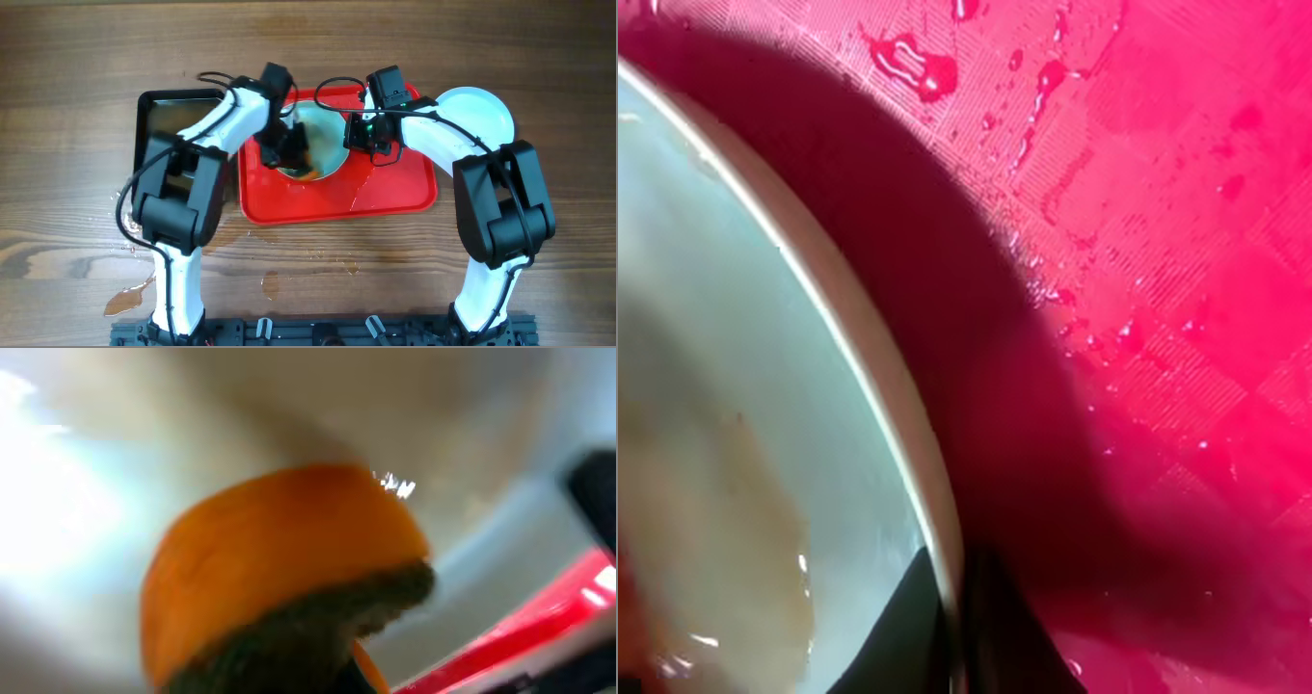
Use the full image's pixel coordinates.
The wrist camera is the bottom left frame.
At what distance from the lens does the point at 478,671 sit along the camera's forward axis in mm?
231

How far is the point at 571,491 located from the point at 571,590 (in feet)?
0.463

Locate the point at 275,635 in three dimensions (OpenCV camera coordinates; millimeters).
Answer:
(-7, 24, 66)

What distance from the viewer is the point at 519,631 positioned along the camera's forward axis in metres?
0.225

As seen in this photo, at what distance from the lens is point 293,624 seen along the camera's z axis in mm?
67

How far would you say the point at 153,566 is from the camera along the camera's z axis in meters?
0.080

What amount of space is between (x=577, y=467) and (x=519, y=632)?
169 mm

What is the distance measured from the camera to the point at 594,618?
0.272 meters

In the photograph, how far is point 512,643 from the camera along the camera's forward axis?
0.233m

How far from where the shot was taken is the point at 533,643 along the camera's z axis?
248 millimetres

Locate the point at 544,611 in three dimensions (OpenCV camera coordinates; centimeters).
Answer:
(16.6, 6.3, 21.7)

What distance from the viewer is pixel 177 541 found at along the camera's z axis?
0.256 feet

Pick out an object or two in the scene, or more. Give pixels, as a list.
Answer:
- orange sponge (279, 560)

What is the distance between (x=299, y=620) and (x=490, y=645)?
214mm
